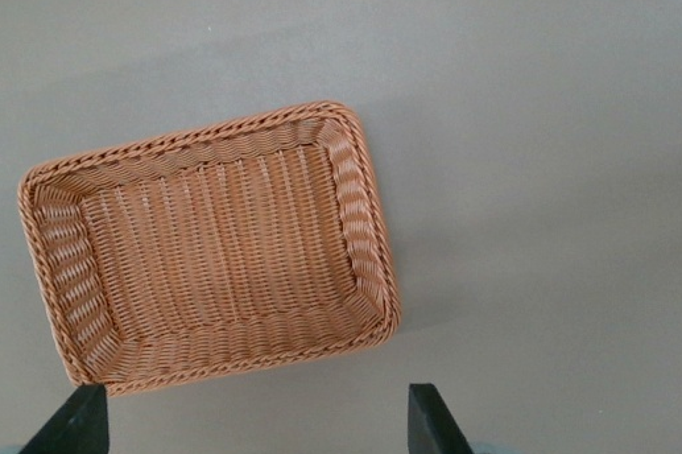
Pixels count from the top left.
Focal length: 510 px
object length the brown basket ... 34cm
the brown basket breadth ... 24cm
